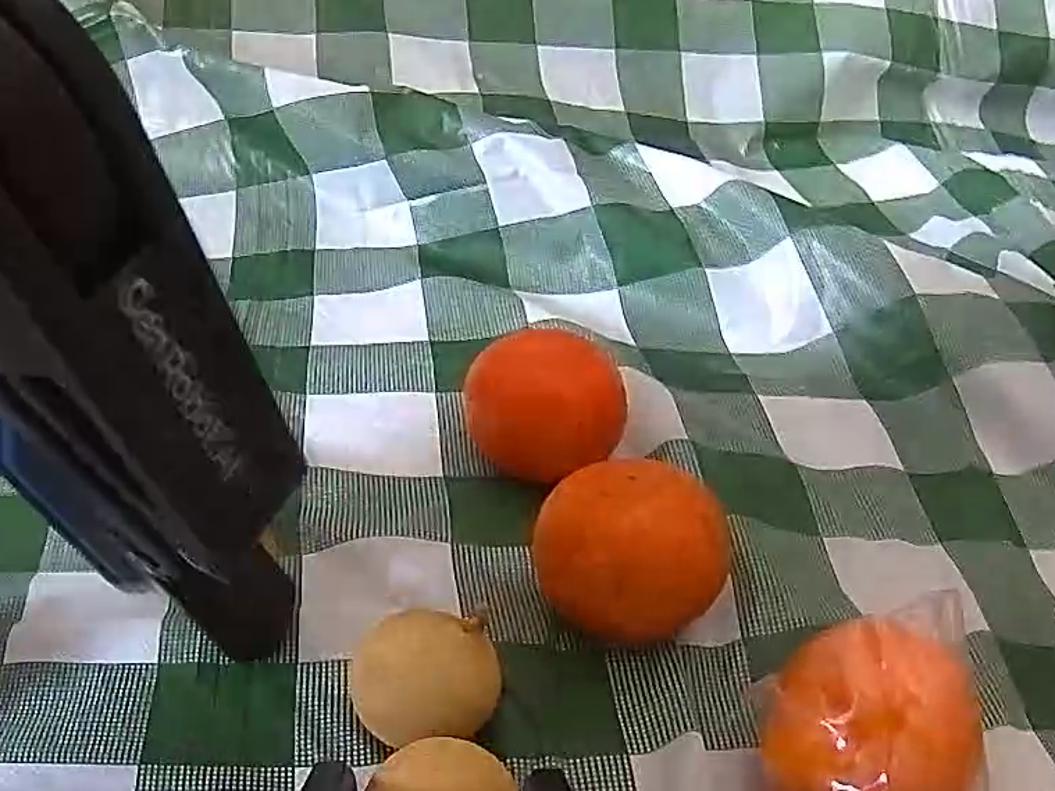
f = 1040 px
Query: From the camera's point of view, is the orange fruit at 633,542 or the green-and-white checked cloth farther away?
Result: the green-and-white checked cloth
Query: need distance the orange fruit at 633,542 to the green-and-white checked cloth at 1019,60
Report lengths in centimeters.
Result: around 37.1 centimeters
Query: Could you tell me whether the orange fruit at 633,542 would fit into a gap 8.5 centimeters wide? Write 1 for yes and 0 for no.
Result: 1
